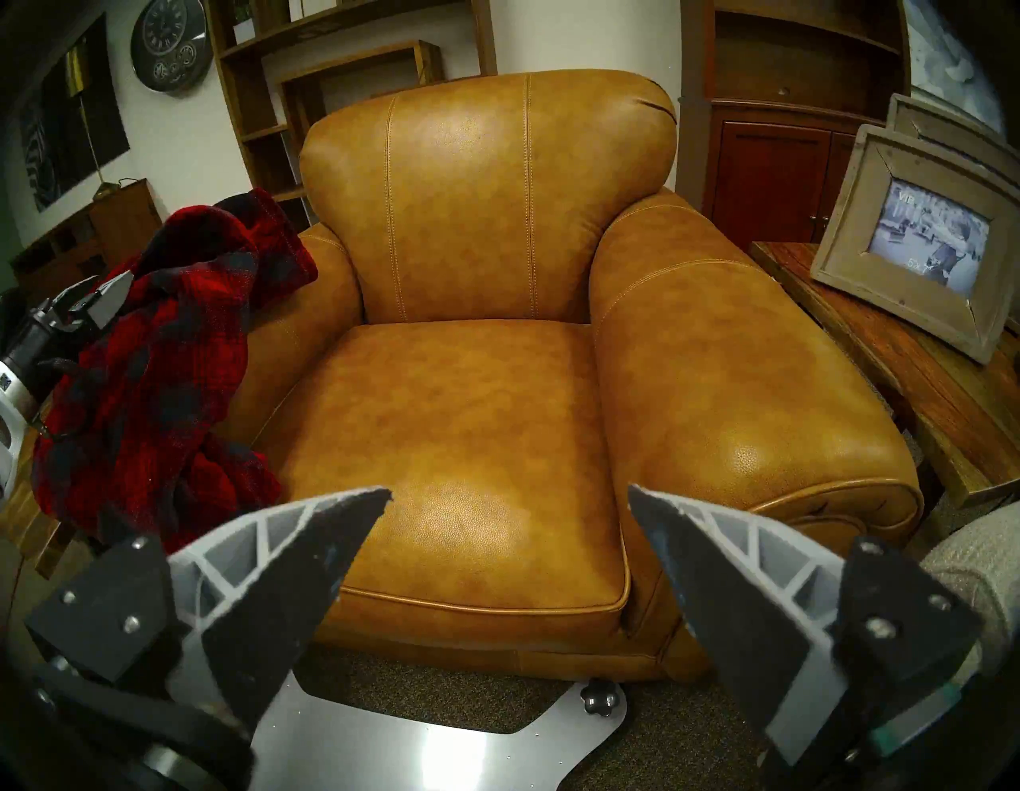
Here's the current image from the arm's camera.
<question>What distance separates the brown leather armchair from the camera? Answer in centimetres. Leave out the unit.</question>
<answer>72.6</answer>
